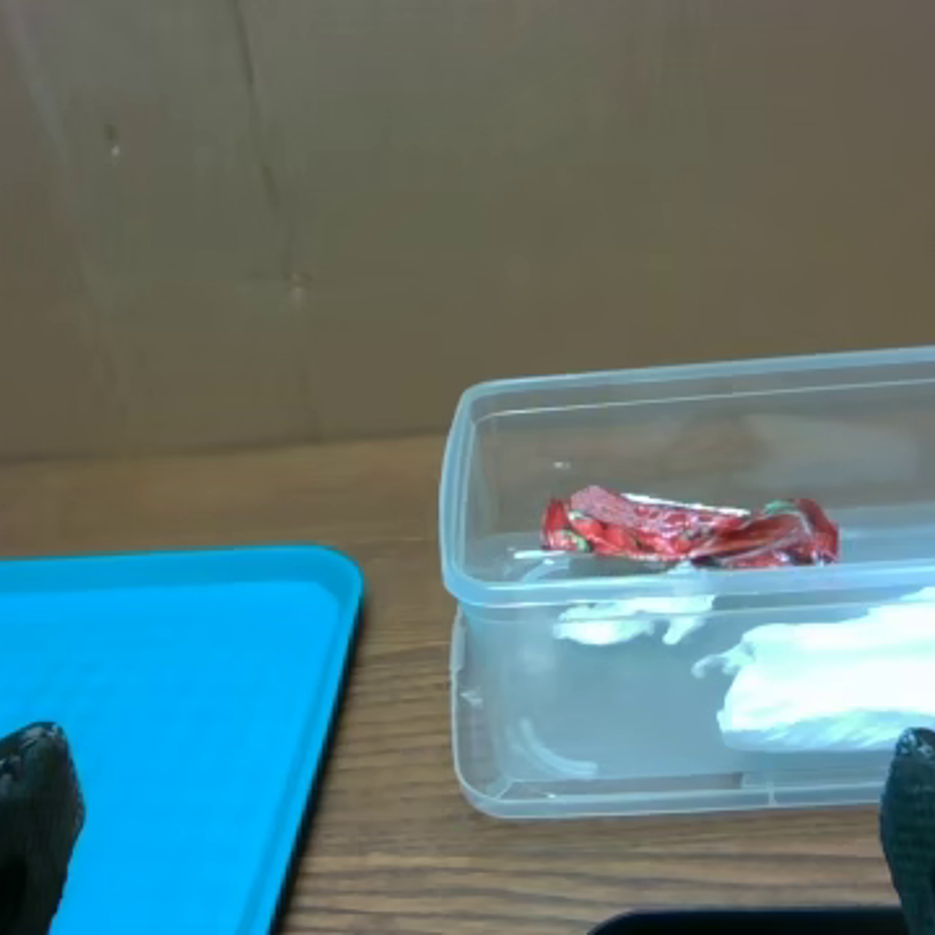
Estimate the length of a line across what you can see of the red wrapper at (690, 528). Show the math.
Actual size ≈ 13.1 cm
Endpoints: (543, 520), (836, 537)
Size in the image = √((836 - 543)² + (537 - 520)²) = 293 px
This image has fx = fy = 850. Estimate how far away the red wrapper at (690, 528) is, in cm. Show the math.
Depth = focal length × actual size / size in the image = 850 × 13.1 / 293 = 38.0 cm
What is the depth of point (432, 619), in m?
0.427
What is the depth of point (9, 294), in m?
0.615
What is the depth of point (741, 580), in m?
0.262
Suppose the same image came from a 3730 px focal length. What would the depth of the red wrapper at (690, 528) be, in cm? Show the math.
Depth = focal length × actual size / size in the image = 3730 × 13.1 / 293 = 166.8 cm
